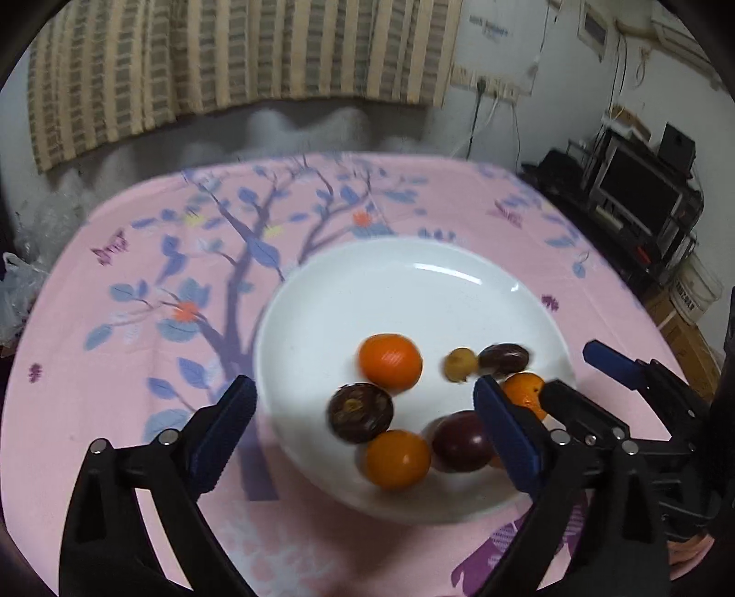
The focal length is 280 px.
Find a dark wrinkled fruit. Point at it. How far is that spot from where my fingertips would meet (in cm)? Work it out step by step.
Where the fingertips would meet: at (363, 375), depth ≈ 13.1 cm
Dark wrinkled fruit: at (361, 409), depth ≈ 16.4 cm
Forward = object depth - fingertip depth = 16.4 - 13.1 = 3.3 cm
Right of the fingertips ≈ -0.2 cm
Down from the fingertips ≈ 3.1 cm
Total distance = sqrt(forward^2 + right^2 + down^2) = sqrt(3.3^2 + (-0.2)^2 + 3.1^2) = 4.5 cm
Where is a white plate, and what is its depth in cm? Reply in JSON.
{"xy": [440, 295], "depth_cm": 26.7}
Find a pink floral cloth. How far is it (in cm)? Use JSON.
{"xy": [146, 316], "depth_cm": 21.4}
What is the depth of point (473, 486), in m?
0.145
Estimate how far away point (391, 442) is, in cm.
13.8
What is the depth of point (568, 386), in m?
0.106
